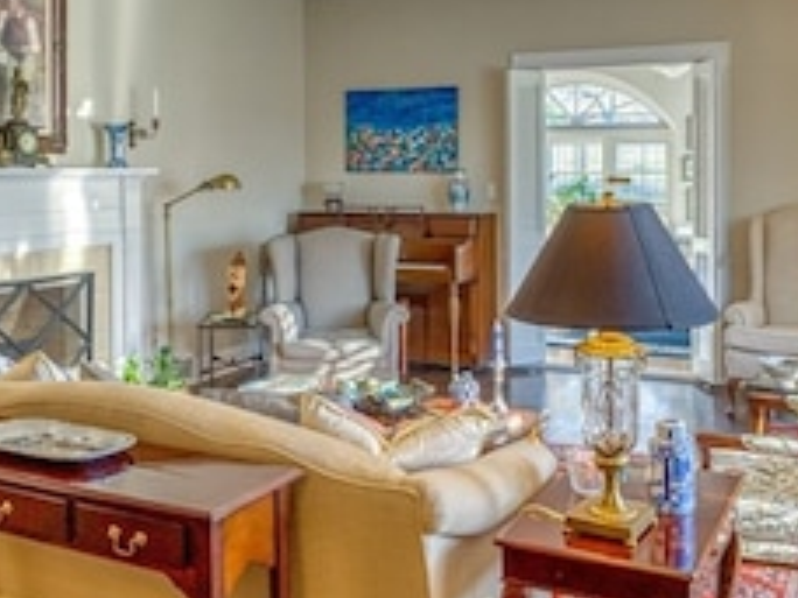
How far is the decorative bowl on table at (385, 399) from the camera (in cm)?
401.6
